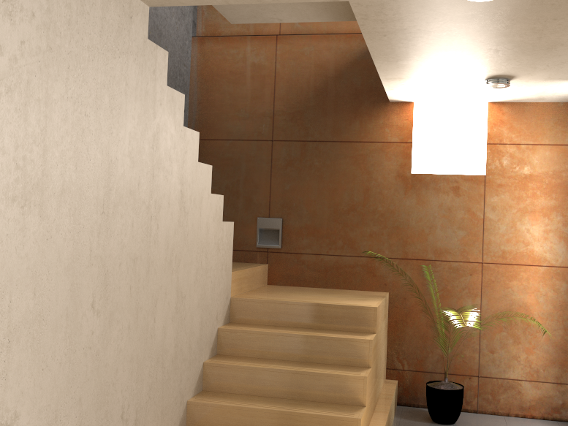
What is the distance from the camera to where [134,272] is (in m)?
3.19

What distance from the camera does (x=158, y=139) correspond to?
3.40 meters

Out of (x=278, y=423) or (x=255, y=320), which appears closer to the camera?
(x=278, y=423)

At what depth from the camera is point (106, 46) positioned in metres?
2.84

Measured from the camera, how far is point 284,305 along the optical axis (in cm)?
457

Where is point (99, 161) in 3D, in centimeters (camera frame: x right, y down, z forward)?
(-80, -22, 283)

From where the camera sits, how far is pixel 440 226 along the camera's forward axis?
5.30 metres

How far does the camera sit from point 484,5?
2.96 m

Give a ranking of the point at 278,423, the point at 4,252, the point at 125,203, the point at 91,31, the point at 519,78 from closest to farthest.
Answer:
the point at 4,252
the point at 91,31
the point at 125,203
the point at 278,423
the point at 519,78

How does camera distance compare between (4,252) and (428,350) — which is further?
(428,350)

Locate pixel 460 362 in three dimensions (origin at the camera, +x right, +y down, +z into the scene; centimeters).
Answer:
(144, 122, 524)

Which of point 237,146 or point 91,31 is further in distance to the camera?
point 237,146

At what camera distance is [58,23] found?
250 cm

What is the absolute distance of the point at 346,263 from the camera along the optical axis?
5481 mm

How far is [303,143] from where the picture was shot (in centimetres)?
559

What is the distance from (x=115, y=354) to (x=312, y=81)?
3.27 m

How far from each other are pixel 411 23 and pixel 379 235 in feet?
8.02

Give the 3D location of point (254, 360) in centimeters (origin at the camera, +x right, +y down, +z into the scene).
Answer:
(-20, 97, 428)

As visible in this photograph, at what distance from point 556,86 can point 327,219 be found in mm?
2089

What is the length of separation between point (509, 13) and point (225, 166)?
3186mm

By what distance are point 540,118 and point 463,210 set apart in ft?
3.13

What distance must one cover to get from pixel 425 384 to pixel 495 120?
2.23m

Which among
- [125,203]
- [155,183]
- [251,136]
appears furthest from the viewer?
[251,136]
